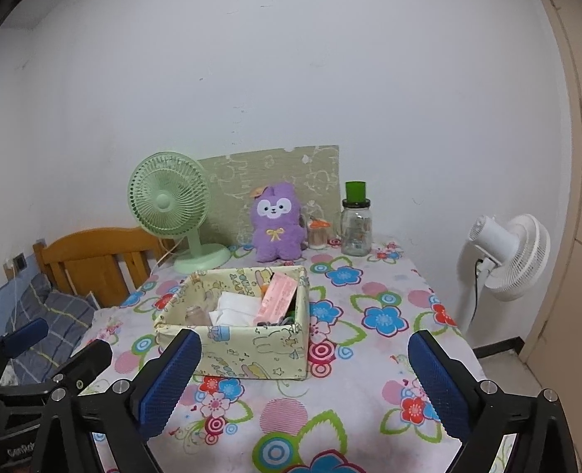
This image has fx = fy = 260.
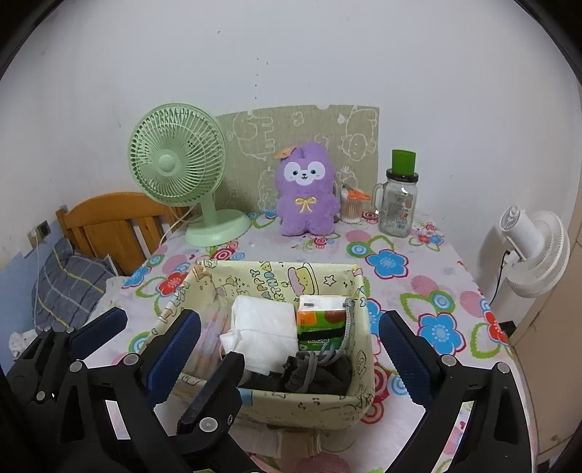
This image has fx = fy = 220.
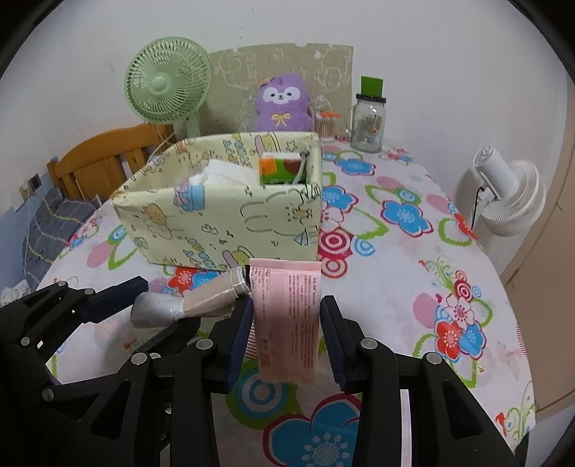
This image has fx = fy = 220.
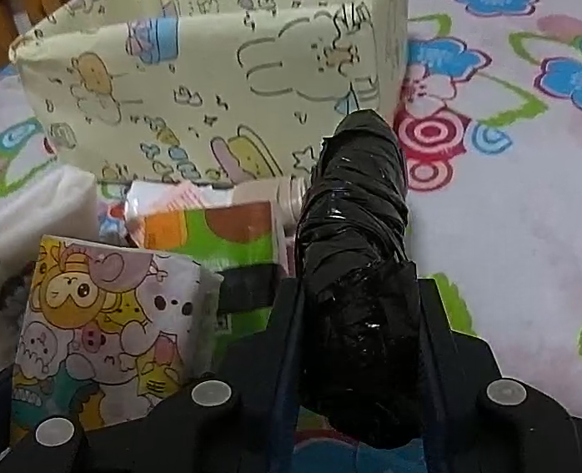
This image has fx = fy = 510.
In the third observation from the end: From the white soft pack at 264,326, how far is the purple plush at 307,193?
roughly 32.0 cm

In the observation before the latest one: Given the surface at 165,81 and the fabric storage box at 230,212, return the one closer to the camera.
the fabric storage box at 230,212

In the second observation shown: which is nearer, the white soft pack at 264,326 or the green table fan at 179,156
the white soft pack

